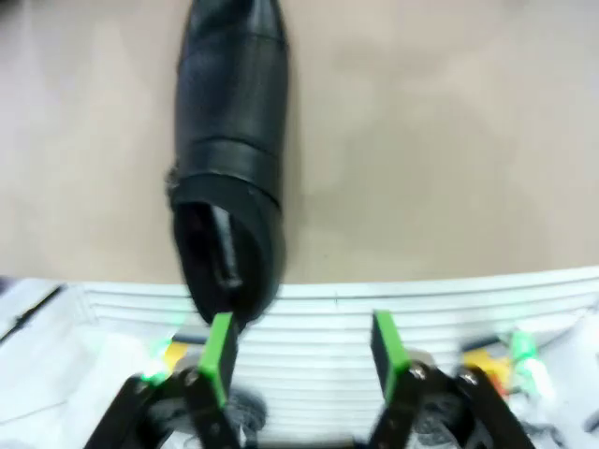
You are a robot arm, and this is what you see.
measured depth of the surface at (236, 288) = 8.9 in.
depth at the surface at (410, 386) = 3.5 in.
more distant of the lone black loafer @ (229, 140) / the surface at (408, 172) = The surface at (408, 172).
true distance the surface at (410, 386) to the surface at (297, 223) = 8.3 in.
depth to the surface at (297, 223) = 11.5 in.
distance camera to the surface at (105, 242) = 13.1 in.
